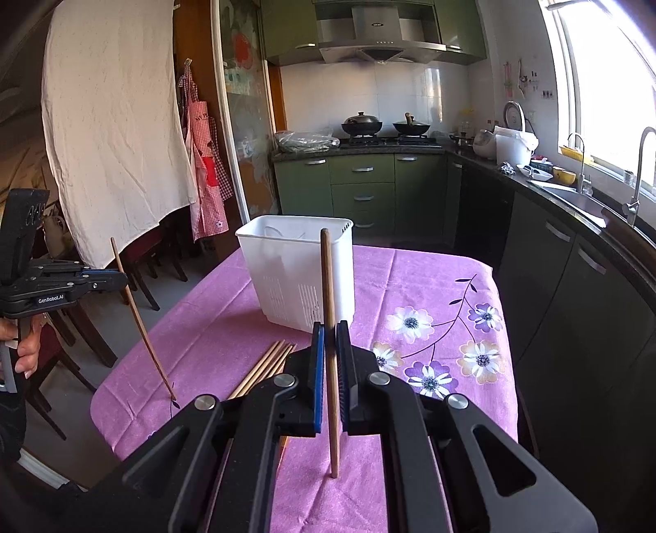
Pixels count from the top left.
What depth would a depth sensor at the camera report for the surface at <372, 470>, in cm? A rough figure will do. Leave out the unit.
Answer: 19
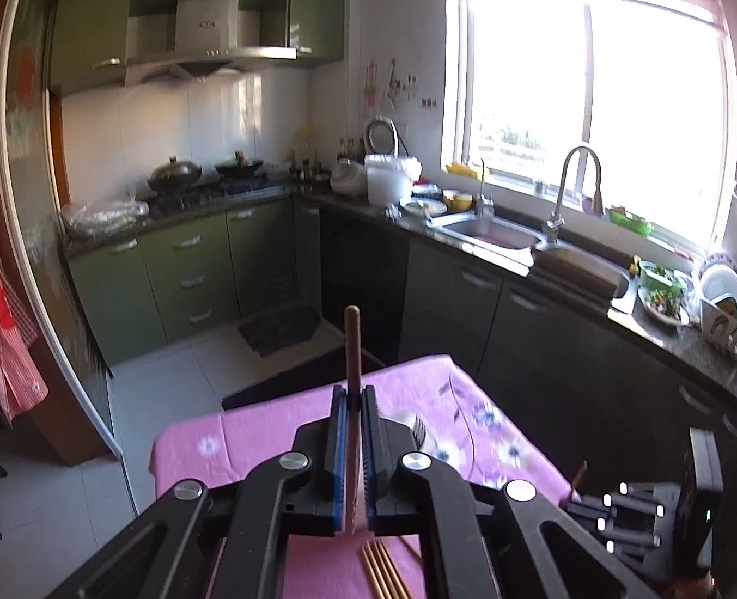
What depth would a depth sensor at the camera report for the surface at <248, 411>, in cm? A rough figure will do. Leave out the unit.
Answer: 53
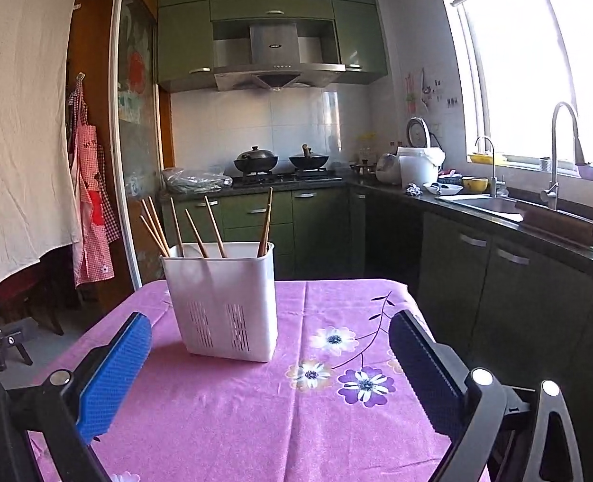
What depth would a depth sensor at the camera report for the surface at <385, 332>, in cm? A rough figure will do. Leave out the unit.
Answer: 43
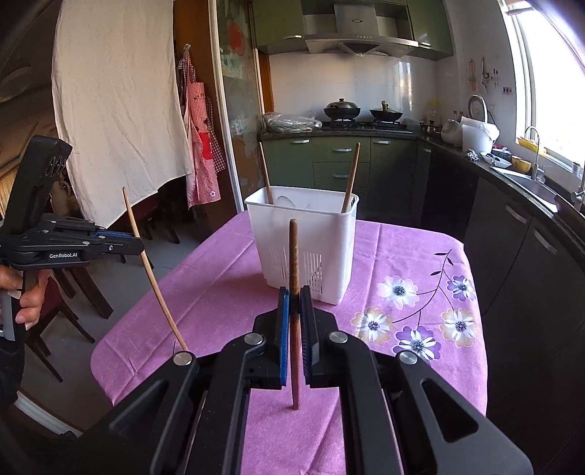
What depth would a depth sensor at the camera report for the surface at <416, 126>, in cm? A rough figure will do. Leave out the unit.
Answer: 164
